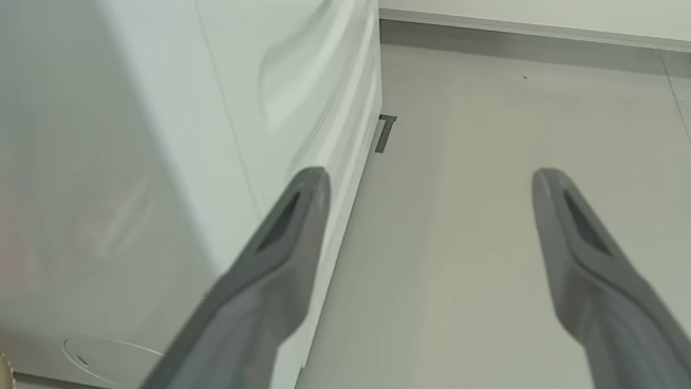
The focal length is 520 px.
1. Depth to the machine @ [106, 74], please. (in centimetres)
21.2 cm.
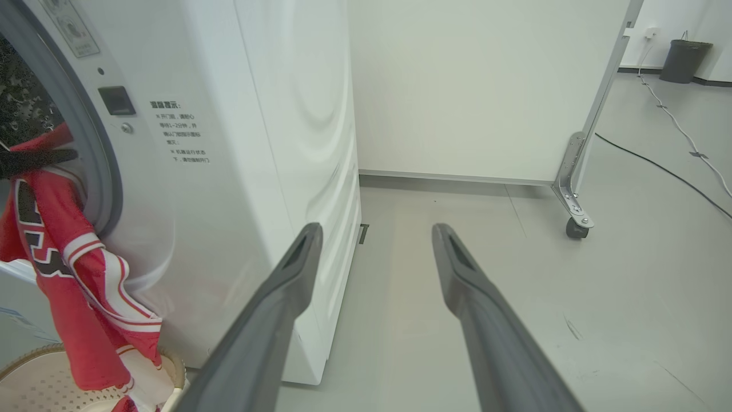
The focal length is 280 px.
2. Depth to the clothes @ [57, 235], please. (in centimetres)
27.2 cm.
